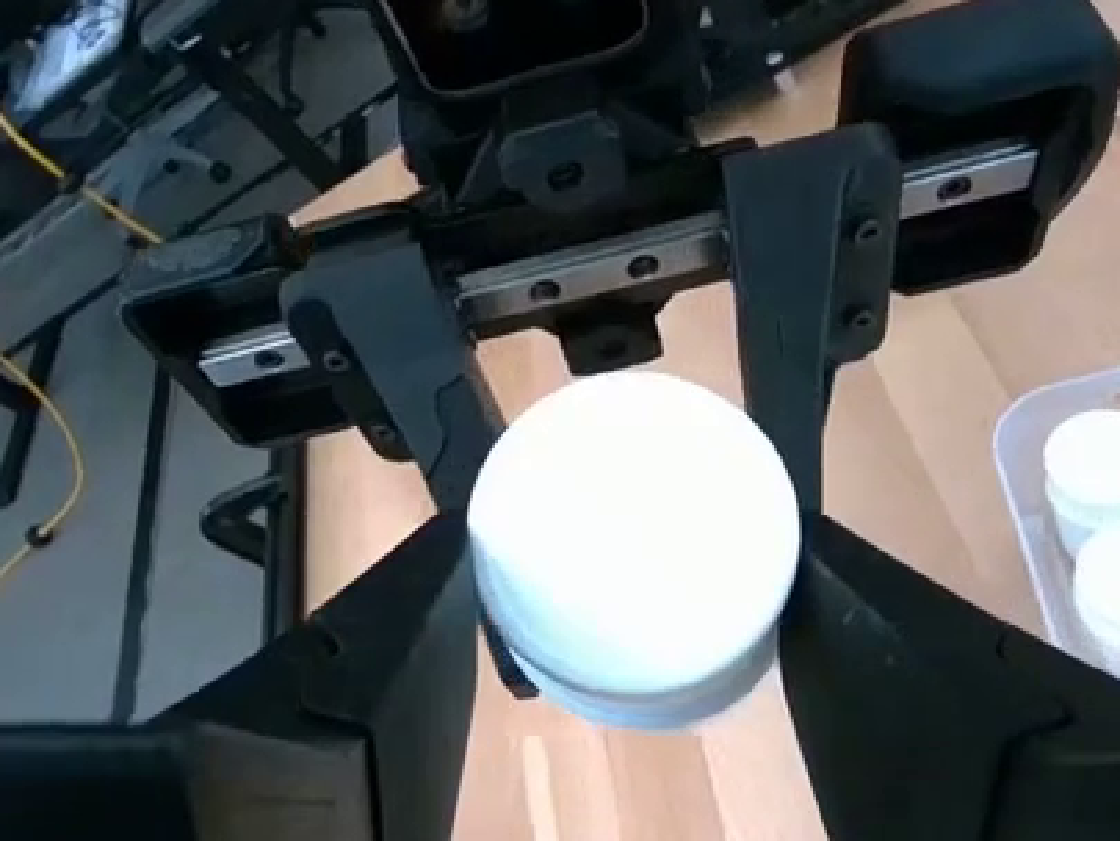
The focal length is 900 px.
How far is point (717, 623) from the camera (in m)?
0.089
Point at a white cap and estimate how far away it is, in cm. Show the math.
Location: (631, 543)
Endpoints: (585, 717), (676, 378)
Apparent span = √((676 − 585)² + (717 − 378)²) = 351 px
Physical span ≈ 3.8 cm
Distance = focal length × physical span ÷ apparent span = 900 × 3.8 ÷ 351 = 9.7 cm
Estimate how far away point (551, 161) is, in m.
0.158
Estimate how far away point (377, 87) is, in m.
2.928
